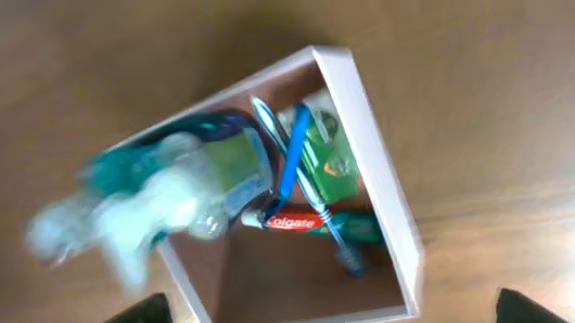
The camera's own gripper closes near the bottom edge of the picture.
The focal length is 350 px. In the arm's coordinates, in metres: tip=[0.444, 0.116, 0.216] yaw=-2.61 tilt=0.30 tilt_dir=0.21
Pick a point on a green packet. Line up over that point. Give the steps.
Green packet: at (333, 162)
Spot straight below the gripper: (401, 141)
Error right in the picture ≈ -0.052 m
Error up in the picture ≈ -0.016 m
Picture right, in the arm's axes = (cos(yaw), sin(yaw)) = (cos(-2.61), sin(-2.61)) = (-0.862, -0.507)
Picture up, in the arm's axes = (-sin(yaw), cos(yaw)) = (0.507, -0.862)
Move = error right × picture right + error up × picture up = -0.052 × (-0.862, -0.507) + (-0.016) × (0.507, -0.862) = (0.037, 0.040) m
Target = tip + move = (0.444, 0.116) + (0.037, 0.040) = (0.481, 0.156) m
Distance to move = √(0.037² + 0.040²) = 0.054 m
Lined up to begin with (within 0.02 m)? 0.054 ≥ 0.02, so no
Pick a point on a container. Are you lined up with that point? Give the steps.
Container: at (373, 162)
Spot straight below the gripper: (401, 141)
Error right in the picture ≈ -0.013 m
Error up in the picture ≈ -0.003 m
Picture right, in the arm's axes = (cos(yaw), sin(yaw)) = (cos(-2.61), sin(-2.61)) = (-0.862, -0.507)
Picture up, in the arm's axes = (-sin(yaw), cos(yaw)) = (0.507, -0.862)
Move = error right × picture right + error up × picture up = -0.013 × (-0.862, -0.507) + (-0.003) × (0.507, -0.862) = (0.010, 0.009) m
Target = tip + move = (0.444, 0.116) + (0.010, 0.009) = (0.454, 0.125) m
Distance to move = √(0.010² + 0.009²) = 0.013 m
Lined up (within 0.02 m)? 0.013 < 0.02, so yes
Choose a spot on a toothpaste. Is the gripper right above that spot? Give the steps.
Toothpaste: at (295, 219)
Spot straight below the gripper: (401, 141)
Error right in the picture ≈ -0.090 m
Error up in the picture ≈ -0.077 m
Picture right, in the arm's axes = (cos(yaw), sin(yaw)) = (cos(-2.61), sin(-2.61)) = (-0.862, -0.507)
Picture up, in the arm's axes = (-sin(yaw), cos(yaw)) = (0.507, -0.862)
Move = error right × picture right + error up × picture up = -0.090 × (-0.862, -0.507) + (-0.077) × (0.507, -0.862) = (0.039, 0.112) m
Target = tip + move = (0.444, 0.116) + (0.039, 0.112) = (0.483, 0.228) m
Distance to move = √(0.039² + 0.112²) = 0.119 m
Lined up (within 0.02 m)? 0.119 ≥ 0.02, so no
